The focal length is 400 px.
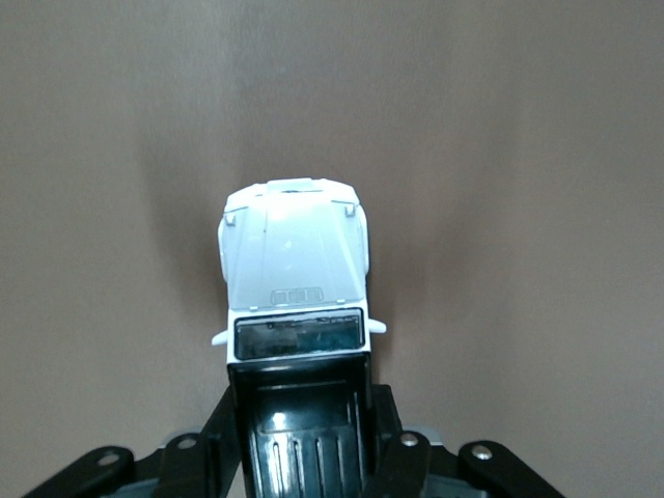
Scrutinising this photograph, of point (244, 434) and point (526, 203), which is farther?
point (526, 203)

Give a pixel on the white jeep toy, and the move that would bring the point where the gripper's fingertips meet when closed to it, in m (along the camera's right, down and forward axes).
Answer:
(296, 273), offset (-0.002, -0.056, -0.037)

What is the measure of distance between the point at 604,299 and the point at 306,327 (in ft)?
0.449

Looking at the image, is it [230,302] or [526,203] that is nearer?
[230,302]

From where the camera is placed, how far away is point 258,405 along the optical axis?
123mm

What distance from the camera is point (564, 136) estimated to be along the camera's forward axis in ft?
0.522

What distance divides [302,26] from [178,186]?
0.073m

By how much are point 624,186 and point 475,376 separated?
0.332 feet

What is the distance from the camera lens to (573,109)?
157 mm

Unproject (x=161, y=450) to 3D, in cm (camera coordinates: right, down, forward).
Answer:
(-5.3, 6.0, 12.1)

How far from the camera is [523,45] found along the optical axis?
0.494ft

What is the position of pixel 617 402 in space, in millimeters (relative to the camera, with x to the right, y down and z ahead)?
(132, 70, 187)

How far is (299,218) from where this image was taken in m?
0.128

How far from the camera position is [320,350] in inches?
4.87

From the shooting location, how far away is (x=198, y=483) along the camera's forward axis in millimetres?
91

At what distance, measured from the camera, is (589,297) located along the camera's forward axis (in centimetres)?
17.4

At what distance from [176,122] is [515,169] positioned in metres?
0.131

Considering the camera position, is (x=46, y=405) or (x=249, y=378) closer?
(x=249, y=378)
